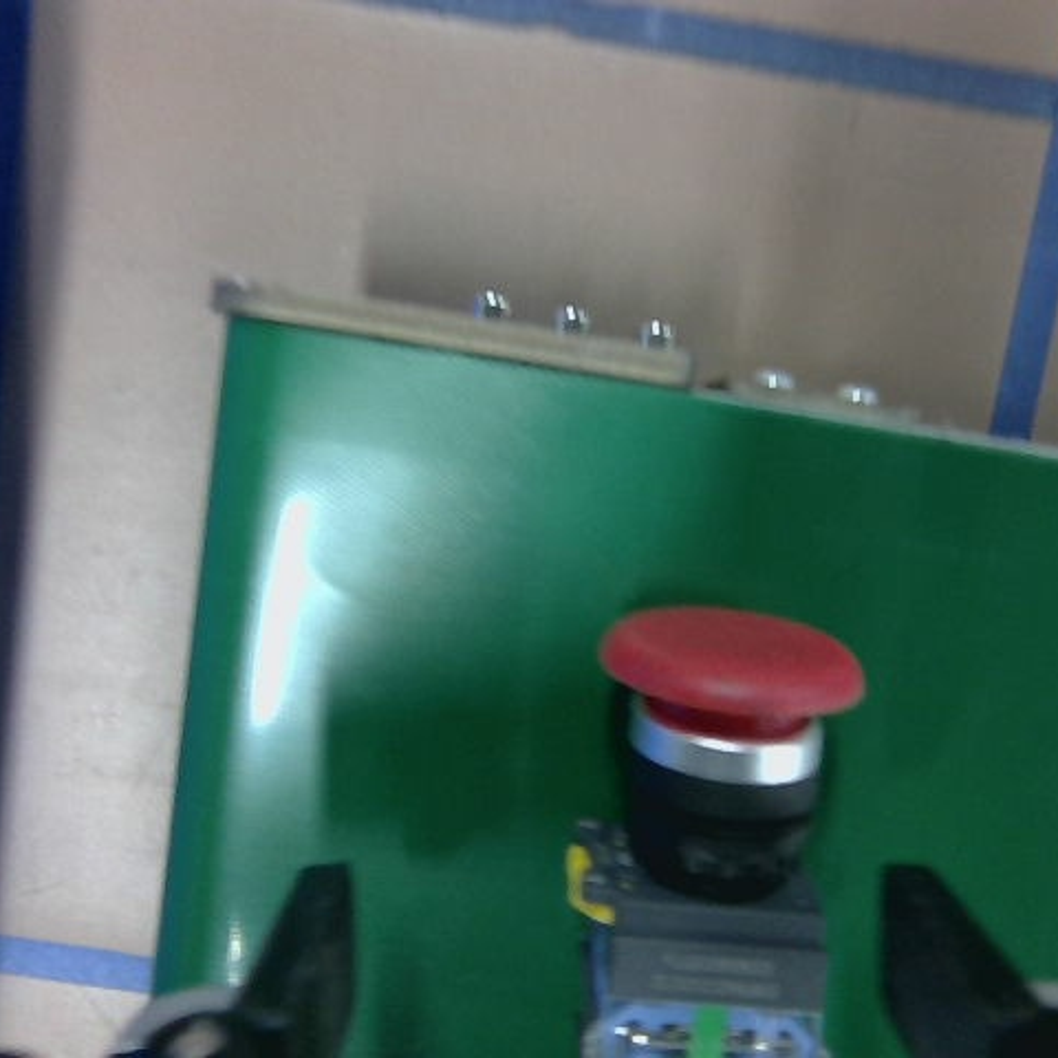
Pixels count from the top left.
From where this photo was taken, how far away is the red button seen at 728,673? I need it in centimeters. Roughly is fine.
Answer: 16cm
